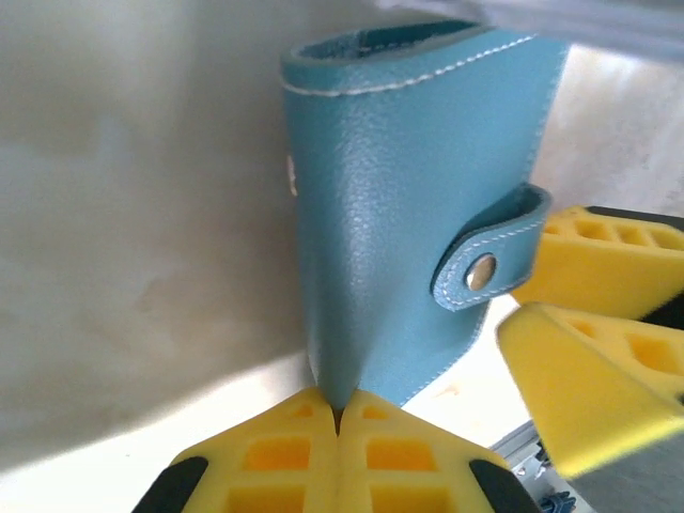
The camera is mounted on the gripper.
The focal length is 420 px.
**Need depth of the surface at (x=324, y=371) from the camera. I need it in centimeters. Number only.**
8.6

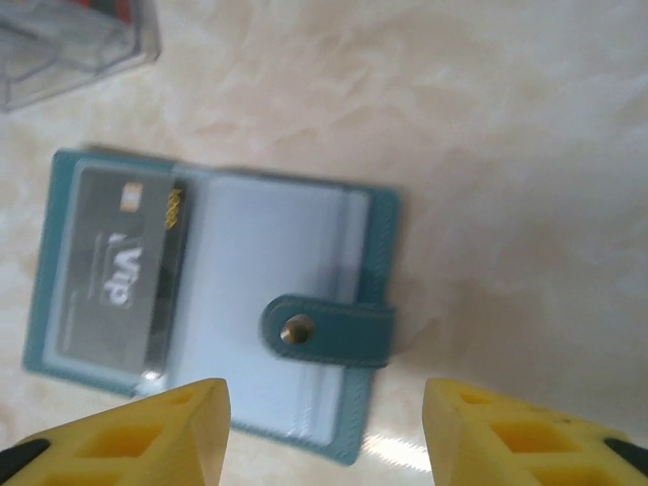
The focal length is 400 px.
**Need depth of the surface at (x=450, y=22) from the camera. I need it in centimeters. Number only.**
15.1

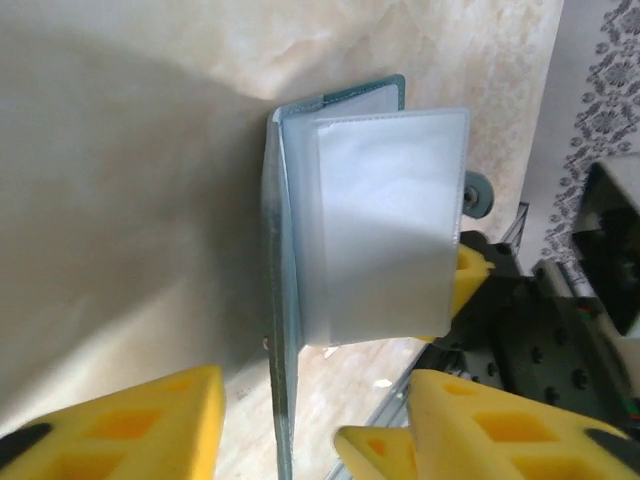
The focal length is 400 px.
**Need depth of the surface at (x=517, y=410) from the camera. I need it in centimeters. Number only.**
7.0

